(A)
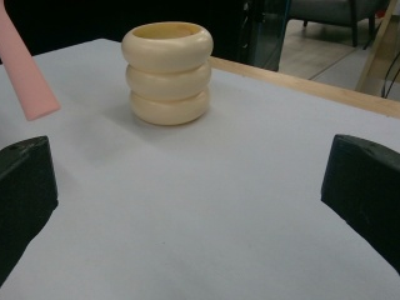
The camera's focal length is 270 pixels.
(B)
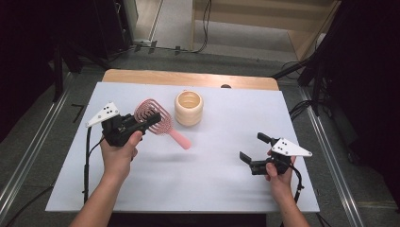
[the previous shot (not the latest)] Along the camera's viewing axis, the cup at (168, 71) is 28.4 centimeters out.
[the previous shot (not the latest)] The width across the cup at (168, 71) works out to 9.7 centimeters.
